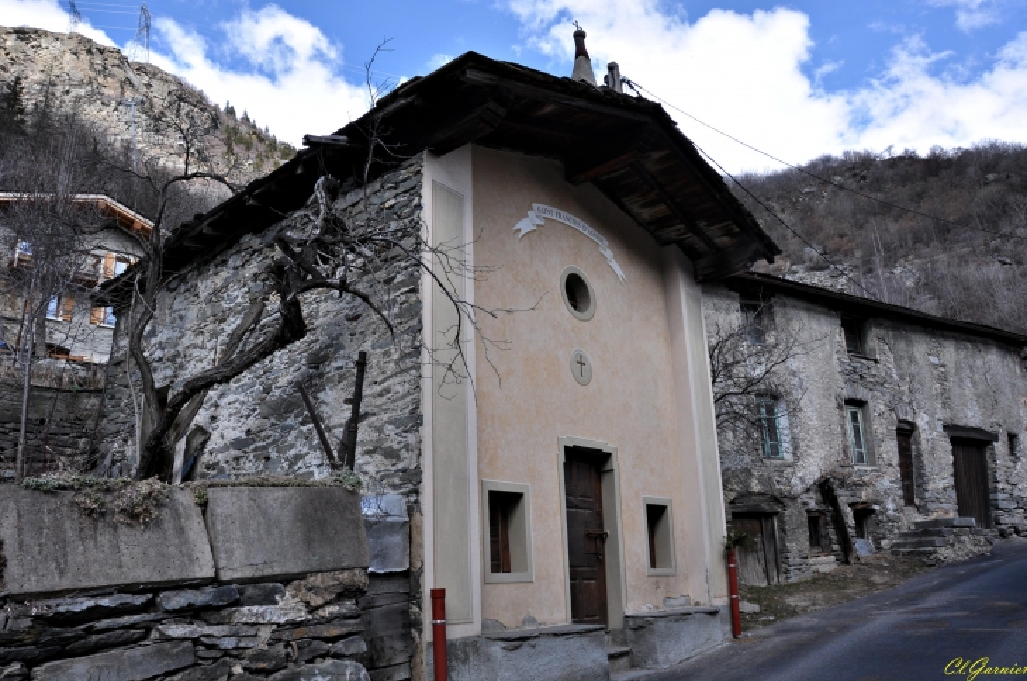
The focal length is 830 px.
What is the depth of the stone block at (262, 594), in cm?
457.0
